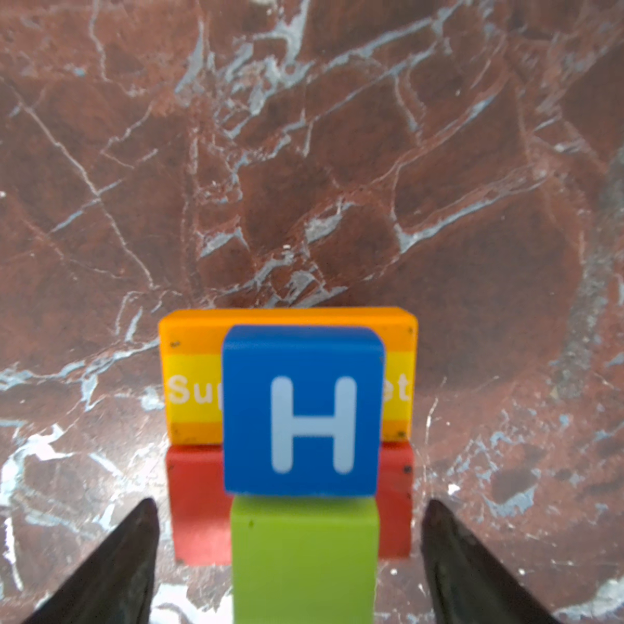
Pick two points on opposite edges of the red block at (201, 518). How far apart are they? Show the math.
Real size ≈ 2.9 cm
Endpoints: (195, 446), (206, 564)
Size in the image = √((206 - 195)² + (564 - 446)²) = 119 px
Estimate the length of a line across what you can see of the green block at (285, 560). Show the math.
Real size ≈ 2.8 cm
Endpoints: (232, 560), (376, 560)
Size in the image = 376 - 232 = 144 px
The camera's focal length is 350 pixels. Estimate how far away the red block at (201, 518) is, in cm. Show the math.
Depth = focal length × real size / size in the image = 350 × 2.9 / 119 = 8.5 cm
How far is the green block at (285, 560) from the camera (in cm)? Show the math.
Depth = focal length × real size / size in the image = 350 × 2.8 / 144 = 6.8 cm
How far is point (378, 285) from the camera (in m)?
0.120
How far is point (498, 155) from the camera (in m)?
0.112
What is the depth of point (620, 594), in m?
0.143
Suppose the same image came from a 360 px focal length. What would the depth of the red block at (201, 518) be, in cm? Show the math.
Depth = focal length × real size / size in the image = 360 × 2.9 / 119 = 8.8 cm
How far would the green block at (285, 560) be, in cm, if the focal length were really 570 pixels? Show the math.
Depth = focal length × real size / size in the image = 570 × 2.8 / 144 = 11.1 cm
